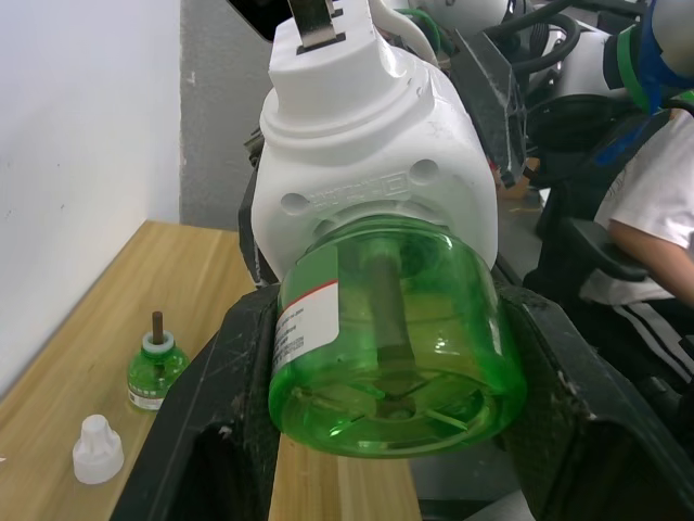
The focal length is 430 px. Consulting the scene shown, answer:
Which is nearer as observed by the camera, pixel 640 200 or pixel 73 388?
pixel 73 388

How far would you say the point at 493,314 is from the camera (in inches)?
2.78

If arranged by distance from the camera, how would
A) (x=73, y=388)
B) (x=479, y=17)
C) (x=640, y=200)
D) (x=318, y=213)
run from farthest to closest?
(x=640, y=200)
(x=73, y=388)
(x=479, y=17)
(x=318, y=213)

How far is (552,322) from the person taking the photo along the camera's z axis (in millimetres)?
71

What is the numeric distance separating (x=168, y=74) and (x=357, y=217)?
0.600m

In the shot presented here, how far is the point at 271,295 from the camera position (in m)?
0.087

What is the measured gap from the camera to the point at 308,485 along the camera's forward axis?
0.294 metres

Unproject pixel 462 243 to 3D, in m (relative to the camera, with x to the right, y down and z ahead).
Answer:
(0.021, -0.003, 0.077)

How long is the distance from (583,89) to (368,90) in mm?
229

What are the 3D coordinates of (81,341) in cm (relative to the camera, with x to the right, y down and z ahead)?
(-22.9, 7.0, 37.0)

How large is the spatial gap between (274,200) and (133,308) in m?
0.394

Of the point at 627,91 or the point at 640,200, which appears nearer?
the point at 627,91

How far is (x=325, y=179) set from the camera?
0.261 feet

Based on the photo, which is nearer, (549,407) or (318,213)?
(549,407)

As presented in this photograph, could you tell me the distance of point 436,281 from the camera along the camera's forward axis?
6.9 centimetres

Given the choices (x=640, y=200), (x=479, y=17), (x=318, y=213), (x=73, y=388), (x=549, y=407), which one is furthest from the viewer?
(x=640, y=200)

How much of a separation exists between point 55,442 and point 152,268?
229 millimetres

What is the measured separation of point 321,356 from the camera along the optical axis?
6.2 cm

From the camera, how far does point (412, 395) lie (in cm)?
6.7

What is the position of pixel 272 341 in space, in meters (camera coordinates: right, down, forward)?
(-0.013, 0.014, 0.076)

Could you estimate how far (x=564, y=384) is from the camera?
60mm

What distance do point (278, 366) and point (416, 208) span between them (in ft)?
0.130

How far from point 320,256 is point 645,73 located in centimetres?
25.2
